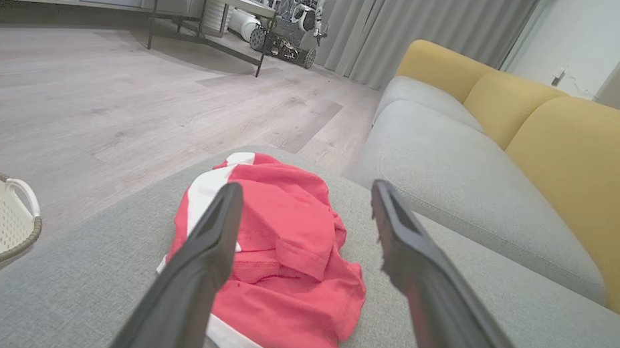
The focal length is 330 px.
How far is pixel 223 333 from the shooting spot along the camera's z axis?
233 millimetres

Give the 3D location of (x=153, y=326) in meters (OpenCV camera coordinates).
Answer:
(-0.029, 0.029, 0.061)

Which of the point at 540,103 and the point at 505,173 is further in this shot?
the point at 540,103

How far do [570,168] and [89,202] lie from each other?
1.398m

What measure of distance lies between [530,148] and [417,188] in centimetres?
95.0

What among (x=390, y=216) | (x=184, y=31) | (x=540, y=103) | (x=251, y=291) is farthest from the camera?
(x=184, y=31)

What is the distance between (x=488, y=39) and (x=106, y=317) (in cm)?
394.6

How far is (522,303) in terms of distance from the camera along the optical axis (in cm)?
39.3

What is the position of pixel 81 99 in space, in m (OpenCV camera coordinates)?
(-0.848, -0.279, 1.176)

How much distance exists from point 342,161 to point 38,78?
1287 millimetres

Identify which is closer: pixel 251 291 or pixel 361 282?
pixel 251 291

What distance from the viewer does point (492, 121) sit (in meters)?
1.859

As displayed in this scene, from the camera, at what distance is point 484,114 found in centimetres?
201.7

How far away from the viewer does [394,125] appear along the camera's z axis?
111.0cm

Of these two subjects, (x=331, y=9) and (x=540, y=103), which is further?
(x=331, y=9)

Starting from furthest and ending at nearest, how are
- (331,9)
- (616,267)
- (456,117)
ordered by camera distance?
(331,9) → (456,117) → (616,267)

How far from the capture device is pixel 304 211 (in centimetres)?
32.2

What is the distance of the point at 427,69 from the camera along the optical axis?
2.787 meters

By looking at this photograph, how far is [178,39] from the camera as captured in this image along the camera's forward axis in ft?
8.022

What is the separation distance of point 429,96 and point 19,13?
2429 millimetres

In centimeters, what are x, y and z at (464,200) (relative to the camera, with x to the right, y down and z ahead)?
(33.4, 5.6, 71.0)

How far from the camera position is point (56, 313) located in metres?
0.219

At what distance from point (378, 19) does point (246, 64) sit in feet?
5.801
